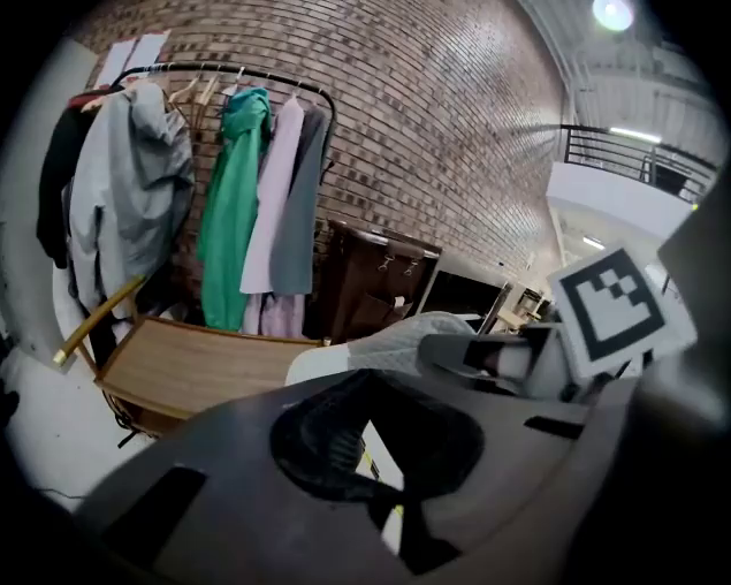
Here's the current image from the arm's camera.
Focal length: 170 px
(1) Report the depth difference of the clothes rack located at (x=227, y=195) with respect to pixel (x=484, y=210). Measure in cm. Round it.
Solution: -94 centimetres
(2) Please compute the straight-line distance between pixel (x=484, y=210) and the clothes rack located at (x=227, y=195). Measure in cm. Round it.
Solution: 174 centimetres
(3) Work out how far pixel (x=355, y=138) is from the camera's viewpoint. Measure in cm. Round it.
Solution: 69 centimetres
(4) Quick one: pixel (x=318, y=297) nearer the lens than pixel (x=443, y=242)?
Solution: yes
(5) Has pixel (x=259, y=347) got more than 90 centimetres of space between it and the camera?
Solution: no
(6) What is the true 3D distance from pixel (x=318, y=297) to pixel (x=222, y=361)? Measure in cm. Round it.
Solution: 43 centimetres
